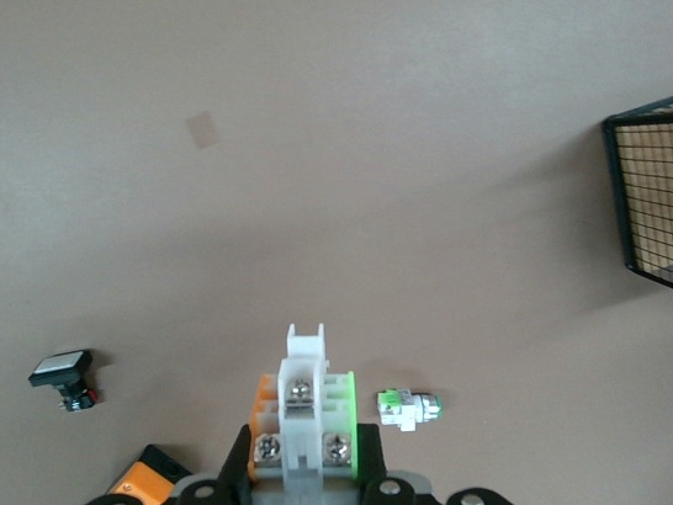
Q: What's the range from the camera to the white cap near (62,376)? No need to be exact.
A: About 47 centimetres.
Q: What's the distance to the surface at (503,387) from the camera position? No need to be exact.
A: Looks like 51 centimetres.
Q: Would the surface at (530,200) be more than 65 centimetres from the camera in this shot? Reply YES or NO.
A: NO.
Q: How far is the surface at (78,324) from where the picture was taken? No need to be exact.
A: It's roughly 49 centimetres from the lens.
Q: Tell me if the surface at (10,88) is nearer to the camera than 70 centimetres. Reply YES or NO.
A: YES.
